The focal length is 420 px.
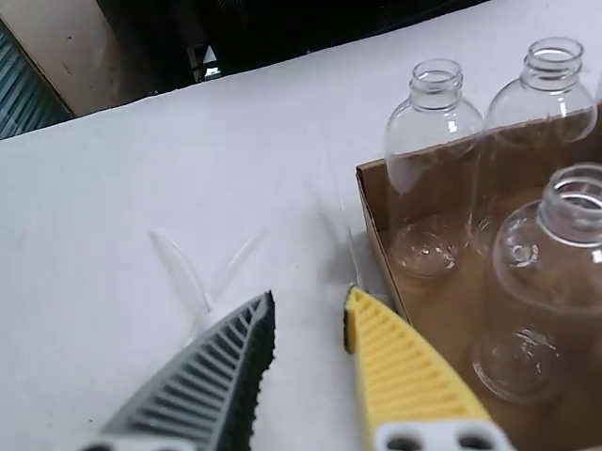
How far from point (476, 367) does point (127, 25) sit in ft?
3.885

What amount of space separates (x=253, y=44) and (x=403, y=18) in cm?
19.5

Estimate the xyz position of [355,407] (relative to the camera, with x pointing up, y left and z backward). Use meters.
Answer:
(-0.085, -0.025, -0.199)

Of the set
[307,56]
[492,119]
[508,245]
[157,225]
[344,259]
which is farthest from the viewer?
[307,56]

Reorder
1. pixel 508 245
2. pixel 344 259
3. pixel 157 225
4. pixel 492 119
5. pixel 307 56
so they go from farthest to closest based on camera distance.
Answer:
pixel 307 56 → pixel 157 225 → pixel 344 259 → pixel 492 119 → pixel 508 245

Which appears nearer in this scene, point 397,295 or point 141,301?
point 397,295

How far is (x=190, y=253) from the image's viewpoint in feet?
0.929

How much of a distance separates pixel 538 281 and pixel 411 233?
4.47 inches

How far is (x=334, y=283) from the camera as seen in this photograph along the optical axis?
0.245 meters

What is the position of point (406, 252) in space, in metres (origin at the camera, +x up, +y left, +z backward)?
(-0.015, -0.060, -0.242)

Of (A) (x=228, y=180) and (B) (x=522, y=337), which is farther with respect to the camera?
(A) (x=228, y=180)

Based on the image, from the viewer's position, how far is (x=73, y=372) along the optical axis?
0.795 ft

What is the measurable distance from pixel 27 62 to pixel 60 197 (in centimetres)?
64.5

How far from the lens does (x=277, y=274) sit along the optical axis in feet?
0.844

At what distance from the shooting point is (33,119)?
831 millimetres

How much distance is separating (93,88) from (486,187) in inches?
37.92

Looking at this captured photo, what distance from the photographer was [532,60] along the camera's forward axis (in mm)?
158

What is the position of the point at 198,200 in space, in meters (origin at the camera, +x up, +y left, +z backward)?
(0.019, 0.077, -0.315)

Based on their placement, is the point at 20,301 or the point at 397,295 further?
the point at 20,301

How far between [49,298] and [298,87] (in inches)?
10.24

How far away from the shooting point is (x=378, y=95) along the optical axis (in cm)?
35.3

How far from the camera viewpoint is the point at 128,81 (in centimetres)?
109.6

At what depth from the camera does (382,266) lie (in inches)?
8.60
